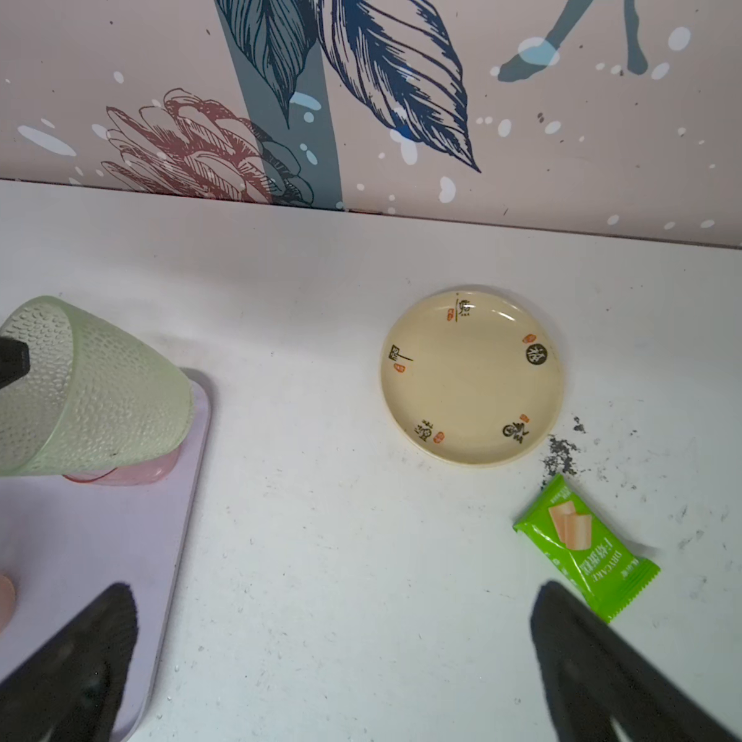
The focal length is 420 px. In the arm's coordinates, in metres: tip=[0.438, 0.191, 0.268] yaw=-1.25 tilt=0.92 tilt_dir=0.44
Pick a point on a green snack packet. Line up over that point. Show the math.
Green snack packet: pixel (585, 550)
Going straight down, the gripper lands at: (383, 583)
Offset right in the image ≈ 0.145 m
Offset up in the image ≈ 0.019 m
Image right, in the arm's axes = (cos(yaw), sin(yaw)) = (cos(-1.25), sin(-1.25)) = (0.315, -0.949)
Image up, in the arm's axes = (-sin(yaw), cos(yaw)) = (0.949, 0.315)
Move = offset right × image right + offset up × image up = 0.145 × (0.315, -0.949) + 0.019 × (0.949, 0.315) = (0.064, -0.132) m
New position = tip + move = (0.438, 0.191) + (0.064, -0.132) = (0.502, 0.059) m
Distance to move = √(0.064² + (-0.132)²) = 0.147 m
Lined up to begin with (within 0.02 m)? 0.147 ≥ 0.02, so no
